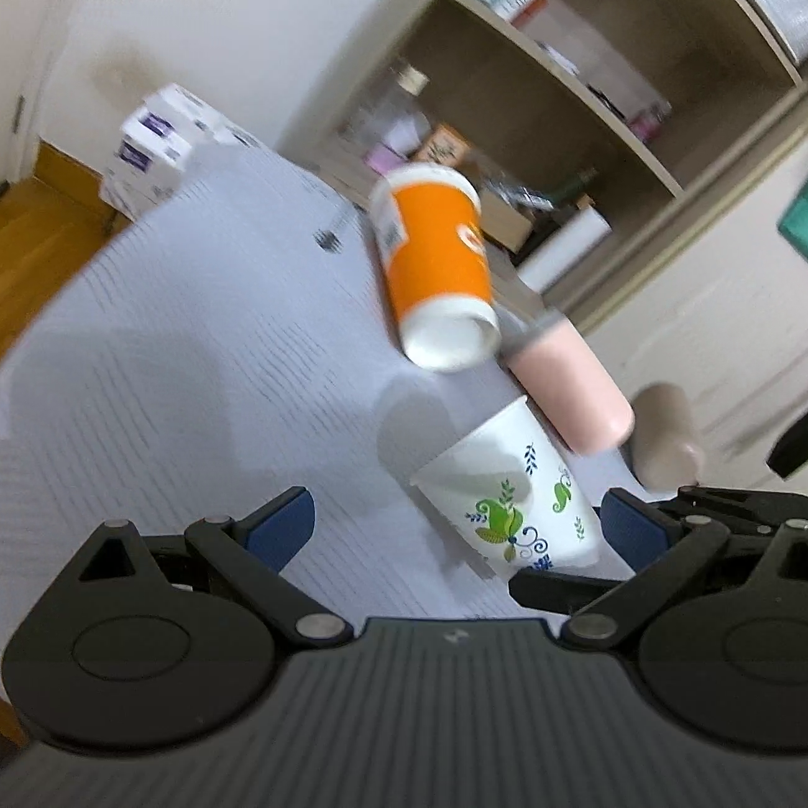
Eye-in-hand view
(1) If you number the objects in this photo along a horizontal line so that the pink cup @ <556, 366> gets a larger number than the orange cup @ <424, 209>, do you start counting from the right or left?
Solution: left
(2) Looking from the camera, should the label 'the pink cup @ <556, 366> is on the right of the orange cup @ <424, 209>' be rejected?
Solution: no
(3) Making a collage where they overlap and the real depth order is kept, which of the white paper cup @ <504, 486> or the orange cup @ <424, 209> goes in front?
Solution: the white paper cup
